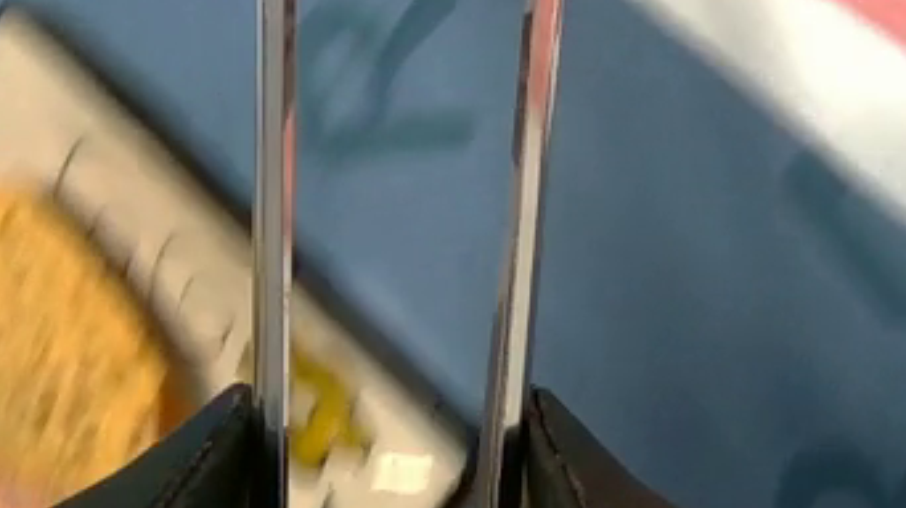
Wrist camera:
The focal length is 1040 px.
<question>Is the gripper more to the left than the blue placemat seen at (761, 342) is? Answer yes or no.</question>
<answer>yes</answer>
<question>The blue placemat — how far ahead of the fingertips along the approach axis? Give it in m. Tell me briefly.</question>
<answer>About 0.064 m along the axis.</answer>
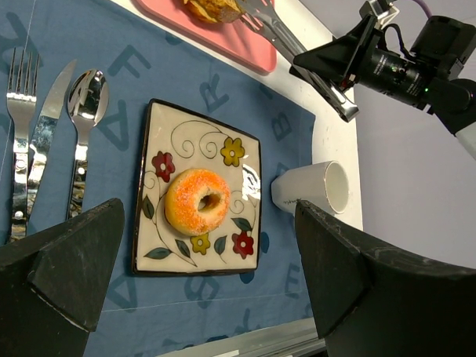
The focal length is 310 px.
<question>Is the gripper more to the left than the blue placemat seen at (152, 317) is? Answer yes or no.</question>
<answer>no</answer>
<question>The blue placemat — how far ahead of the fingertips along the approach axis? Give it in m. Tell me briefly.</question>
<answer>About 0.013 m along the axis.</answer>
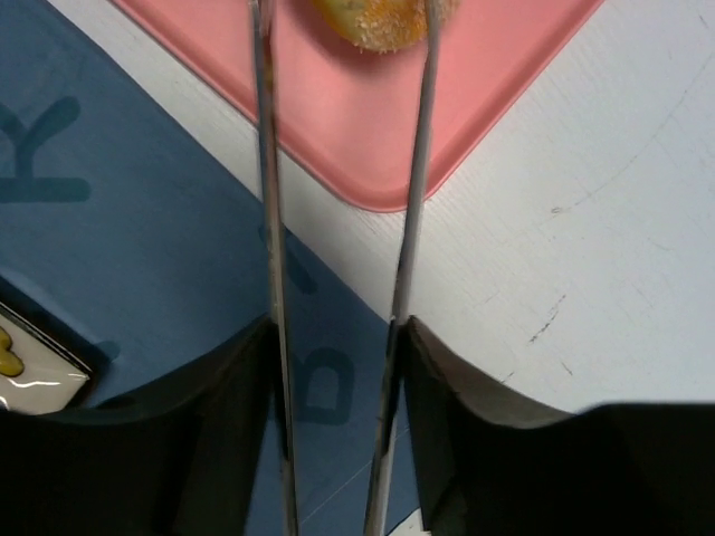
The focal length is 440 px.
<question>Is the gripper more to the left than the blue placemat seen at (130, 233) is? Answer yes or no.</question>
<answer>no</answer>
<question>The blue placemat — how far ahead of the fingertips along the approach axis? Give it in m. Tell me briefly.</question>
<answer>About 0.065 m along the axis.</answer>
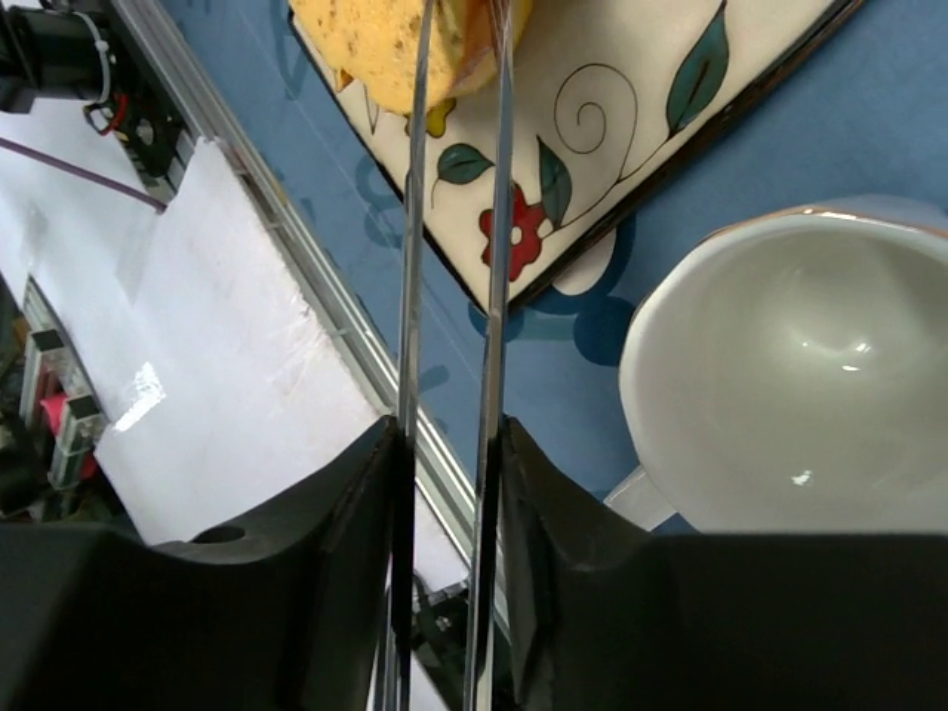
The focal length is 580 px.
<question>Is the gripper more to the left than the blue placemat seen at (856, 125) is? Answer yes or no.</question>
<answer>yes</answer>
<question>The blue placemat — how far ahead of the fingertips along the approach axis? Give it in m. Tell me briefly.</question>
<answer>About 0.101 m along the axis.</answer>
